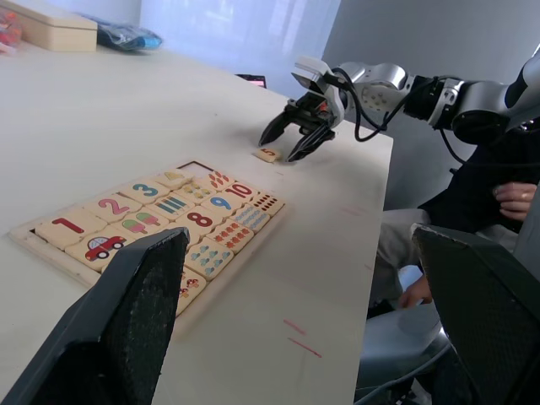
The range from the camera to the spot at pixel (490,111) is 40.1 centimeters.
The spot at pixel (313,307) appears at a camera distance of 22.9 centimeters.
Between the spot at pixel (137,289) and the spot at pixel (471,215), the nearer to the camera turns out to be the spot at pixel (137,289).
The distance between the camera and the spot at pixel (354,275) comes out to 27.7 centimeters.
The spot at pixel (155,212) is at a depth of 25.9 centimeters.
